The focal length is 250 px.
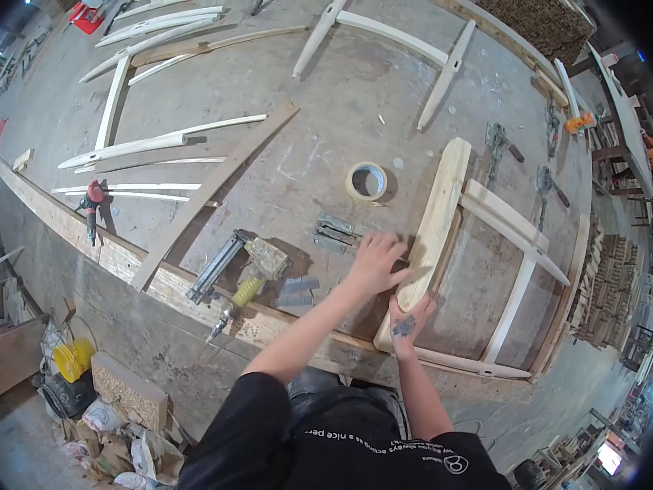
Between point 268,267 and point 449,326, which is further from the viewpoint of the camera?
point 449,326

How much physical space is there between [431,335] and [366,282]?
0.372m

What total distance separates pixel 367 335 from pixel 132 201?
0.785 m

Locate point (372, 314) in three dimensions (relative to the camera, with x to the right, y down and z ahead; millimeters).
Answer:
(124, 184, 640)

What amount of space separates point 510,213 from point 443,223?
0.266 m

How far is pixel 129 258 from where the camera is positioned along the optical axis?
1.752ft

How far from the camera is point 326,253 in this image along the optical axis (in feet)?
2.041

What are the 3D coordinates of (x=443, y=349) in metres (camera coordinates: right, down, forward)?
(0.366, 0.314, 0.663)

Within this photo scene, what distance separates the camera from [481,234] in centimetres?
65.0

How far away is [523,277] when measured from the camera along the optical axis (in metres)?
0.650

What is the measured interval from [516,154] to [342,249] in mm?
564

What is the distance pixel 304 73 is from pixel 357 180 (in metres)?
0.349

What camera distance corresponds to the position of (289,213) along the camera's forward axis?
0.607m

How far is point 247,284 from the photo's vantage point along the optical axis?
547 millimetres

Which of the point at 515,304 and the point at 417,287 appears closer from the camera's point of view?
the point at 417,287

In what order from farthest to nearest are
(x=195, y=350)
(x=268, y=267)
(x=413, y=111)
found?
(x=195, y=350), (x=413, y=111), (x=268, y=267)

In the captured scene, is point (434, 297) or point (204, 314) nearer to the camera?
point (204, 314)

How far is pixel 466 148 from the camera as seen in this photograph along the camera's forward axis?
0.560m

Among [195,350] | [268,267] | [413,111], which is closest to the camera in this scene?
[268,267]

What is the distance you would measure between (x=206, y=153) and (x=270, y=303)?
1.375 feet

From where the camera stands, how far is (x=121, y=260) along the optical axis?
1.742 ft

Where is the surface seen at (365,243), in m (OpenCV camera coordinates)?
(0.077, -0.003, 0.493)

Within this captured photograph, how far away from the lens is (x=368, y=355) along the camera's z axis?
1.970 feet
